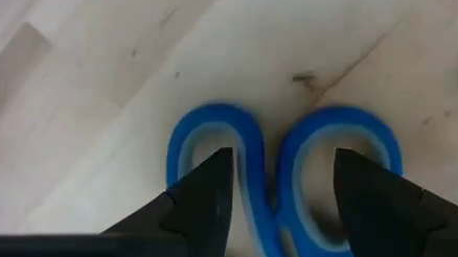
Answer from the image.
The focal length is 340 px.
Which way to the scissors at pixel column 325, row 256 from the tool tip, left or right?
Right.
